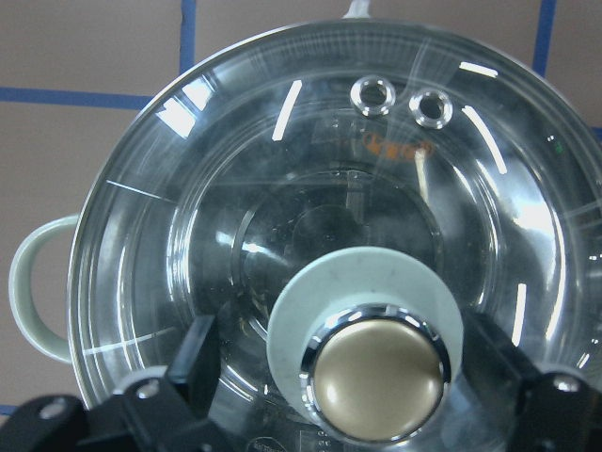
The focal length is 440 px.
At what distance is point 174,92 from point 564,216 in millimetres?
164

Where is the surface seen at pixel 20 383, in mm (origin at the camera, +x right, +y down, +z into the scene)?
(-219, 121, 332)

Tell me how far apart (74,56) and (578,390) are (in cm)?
33.6

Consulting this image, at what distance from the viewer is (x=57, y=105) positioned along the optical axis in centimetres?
30.6

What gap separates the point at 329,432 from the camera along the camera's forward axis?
13.1 centimetres

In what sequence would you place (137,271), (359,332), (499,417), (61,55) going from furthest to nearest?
(61,55)
(137,271)
(359,332)
(499,417)

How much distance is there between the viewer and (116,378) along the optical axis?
0.19 metres

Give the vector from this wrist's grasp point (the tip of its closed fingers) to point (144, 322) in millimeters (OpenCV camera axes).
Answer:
(-82, 3, 30)

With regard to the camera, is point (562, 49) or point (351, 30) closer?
point (351, 30)

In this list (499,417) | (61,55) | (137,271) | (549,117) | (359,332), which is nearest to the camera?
(499,417)

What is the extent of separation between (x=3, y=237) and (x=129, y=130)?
21.3 cm

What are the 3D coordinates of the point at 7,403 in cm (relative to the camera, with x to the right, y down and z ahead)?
(-23.1, 13.7, 33.4)

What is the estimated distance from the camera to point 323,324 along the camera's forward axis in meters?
0.13

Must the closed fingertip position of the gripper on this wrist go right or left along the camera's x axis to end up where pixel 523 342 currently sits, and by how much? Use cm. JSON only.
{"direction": "right", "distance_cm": 8.0}

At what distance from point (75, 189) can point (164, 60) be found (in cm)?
11.1

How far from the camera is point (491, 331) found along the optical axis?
127mm

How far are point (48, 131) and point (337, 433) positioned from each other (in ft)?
0.95

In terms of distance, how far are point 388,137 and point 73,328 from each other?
0.15 meters

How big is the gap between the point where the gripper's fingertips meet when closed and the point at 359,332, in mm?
36

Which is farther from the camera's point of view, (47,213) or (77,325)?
(47,213)

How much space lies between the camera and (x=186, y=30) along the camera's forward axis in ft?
0.98

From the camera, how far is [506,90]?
168mm

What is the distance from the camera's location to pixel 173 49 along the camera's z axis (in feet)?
0.98

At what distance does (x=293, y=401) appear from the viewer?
15.0 centimetres

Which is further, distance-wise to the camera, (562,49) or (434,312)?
(562,49)

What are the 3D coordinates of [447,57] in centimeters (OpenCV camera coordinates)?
(5.3, -6.4, 16.9)

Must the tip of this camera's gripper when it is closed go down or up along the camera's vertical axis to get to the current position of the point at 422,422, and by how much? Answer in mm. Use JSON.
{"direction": "down", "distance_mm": 19}
